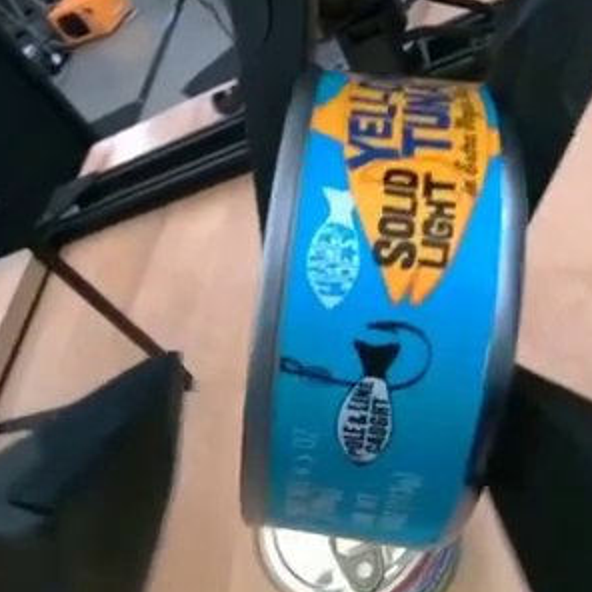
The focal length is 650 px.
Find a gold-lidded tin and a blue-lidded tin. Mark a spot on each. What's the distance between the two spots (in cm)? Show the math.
Gold-lidded tin: pixel (373, 583), depth ≈ 25.4 cm
Blue-lidded tin: pixel (391, 283), depth ≈ 8.3 cm
Difference in the image plane ≈ 12.3 cm
Depth difference = 25.4 - 8.3 = 17.1 cm
Distance = √(difference in the image plane² + depth difference²) = √(12.3² + 17.1²) = 21.1 cm
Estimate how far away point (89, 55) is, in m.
4.097
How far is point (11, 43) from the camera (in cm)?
165.6
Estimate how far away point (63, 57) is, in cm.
422.0
